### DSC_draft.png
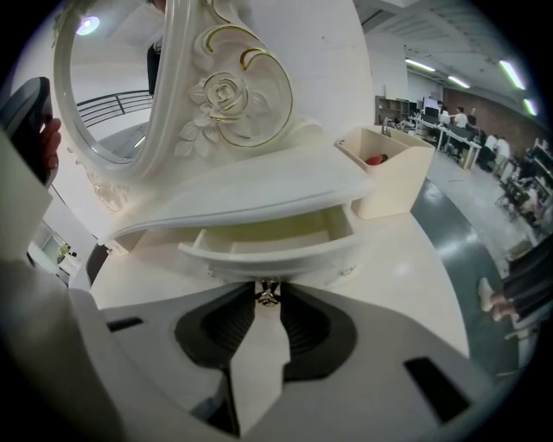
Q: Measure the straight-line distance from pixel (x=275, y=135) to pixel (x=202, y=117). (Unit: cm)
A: Approx. 11.2 centimetres
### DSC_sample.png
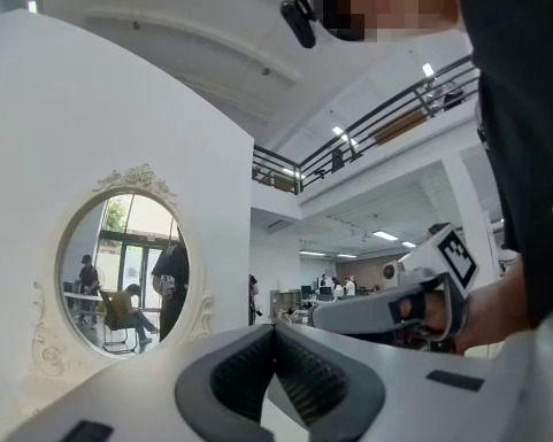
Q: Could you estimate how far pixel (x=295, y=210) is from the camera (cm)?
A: Approx. 329.3 centimetres
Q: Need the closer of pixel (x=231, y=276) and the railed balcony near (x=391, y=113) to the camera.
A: Pixel (x=231, y=276)
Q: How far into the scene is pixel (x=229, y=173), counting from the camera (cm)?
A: Approx. 81.9 centimetres
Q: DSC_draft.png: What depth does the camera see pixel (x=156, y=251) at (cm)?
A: Approx. 24.4 centimetres
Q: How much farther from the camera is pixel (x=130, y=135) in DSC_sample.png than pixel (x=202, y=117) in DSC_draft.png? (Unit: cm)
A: 40.3 centimetres
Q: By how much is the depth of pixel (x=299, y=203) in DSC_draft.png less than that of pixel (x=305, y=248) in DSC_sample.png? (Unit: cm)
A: 469.4 centimetres
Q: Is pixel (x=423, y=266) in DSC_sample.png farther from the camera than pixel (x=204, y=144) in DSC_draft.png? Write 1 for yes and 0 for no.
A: 0
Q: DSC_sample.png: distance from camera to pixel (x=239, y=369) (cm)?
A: Approx. 6.6 centimetres
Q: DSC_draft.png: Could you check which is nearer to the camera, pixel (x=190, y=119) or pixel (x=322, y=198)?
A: Pixel (x=322, y=198)
